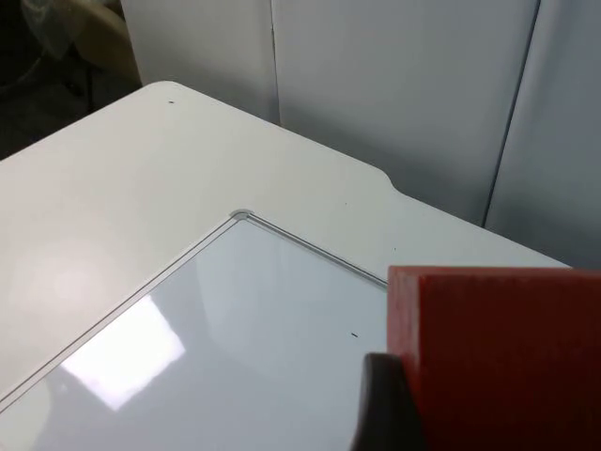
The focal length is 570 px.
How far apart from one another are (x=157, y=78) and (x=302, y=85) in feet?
1.380

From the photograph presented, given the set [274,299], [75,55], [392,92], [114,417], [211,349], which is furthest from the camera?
[75,55]

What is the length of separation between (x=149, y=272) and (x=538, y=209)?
498mm

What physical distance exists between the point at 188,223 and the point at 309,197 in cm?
16.9

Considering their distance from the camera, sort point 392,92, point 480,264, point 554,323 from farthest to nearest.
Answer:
1. point 392,92
2. point 480,264
3. point 554,323

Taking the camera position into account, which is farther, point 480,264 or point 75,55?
point 75,55

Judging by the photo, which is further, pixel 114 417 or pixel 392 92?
pixel 392 92

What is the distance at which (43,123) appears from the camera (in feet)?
7.617

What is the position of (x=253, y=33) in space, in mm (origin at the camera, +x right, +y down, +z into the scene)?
(-74, -332, 917)

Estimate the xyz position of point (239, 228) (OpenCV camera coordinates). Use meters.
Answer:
(-0.078, -0.017, 0.740)

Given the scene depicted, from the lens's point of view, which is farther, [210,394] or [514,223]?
[514,223]

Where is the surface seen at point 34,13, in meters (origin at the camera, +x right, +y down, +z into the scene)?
(-0.852, -0.734, 1.854)

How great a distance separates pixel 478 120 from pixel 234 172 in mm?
344

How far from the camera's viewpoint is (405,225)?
0.748 metres

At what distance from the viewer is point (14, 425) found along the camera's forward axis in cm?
54.6

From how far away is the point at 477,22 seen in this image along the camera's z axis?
657mm

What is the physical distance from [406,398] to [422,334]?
11mm

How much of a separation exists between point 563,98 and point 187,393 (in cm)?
51.3

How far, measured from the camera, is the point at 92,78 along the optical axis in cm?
231.4

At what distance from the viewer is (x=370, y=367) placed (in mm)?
108

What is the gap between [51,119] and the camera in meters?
2.337

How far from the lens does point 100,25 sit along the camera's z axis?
1.800 metres

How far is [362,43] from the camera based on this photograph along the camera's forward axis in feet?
2.570
